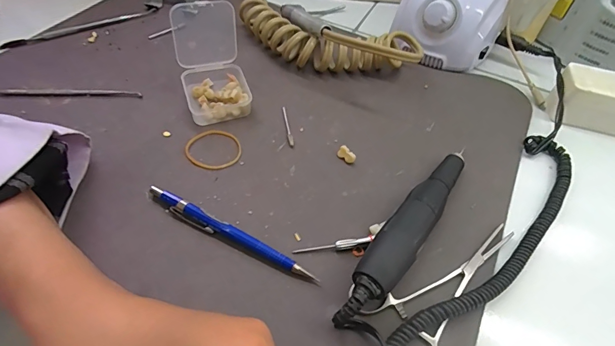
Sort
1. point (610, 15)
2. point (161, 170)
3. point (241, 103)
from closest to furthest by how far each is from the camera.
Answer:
point (161, 170) → point (241, 103) → point (610, 15)

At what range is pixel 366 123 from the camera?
343 mm

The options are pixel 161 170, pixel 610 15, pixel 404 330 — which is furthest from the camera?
pixel 610 15

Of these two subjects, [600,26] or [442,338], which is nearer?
[442,338]

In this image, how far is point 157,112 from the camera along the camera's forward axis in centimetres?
32.9

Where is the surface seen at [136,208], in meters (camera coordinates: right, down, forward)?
(-0.125, 0.026, 0.267)

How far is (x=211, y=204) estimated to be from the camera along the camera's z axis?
277 mm

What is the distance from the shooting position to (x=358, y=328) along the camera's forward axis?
227mm

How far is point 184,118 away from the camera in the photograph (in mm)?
323

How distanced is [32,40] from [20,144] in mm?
231

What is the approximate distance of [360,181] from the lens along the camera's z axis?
0.985ft

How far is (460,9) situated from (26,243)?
39.0cm

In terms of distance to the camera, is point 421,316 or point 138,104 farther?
point 138,104

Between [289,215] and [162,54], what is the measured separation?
0.740ft

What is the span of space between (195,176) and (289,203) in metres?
0.077

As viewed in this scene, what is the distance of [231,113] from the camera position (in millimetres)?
327

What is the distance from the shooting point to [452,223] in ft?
0.916

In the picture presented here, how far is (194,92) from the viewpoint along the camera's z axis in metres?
0.336

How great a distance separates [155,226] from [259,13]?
0.248 metres

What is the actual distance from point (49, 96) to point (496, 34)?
44.4 centimetres

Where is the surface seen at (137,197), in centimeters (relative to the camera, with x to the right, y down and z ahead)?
(-12.6, 1.8, 27.2)

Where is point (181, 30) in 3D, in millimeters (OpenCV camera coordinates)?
(-140, -158, 405)

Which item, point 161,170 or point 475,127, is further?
point 475,127
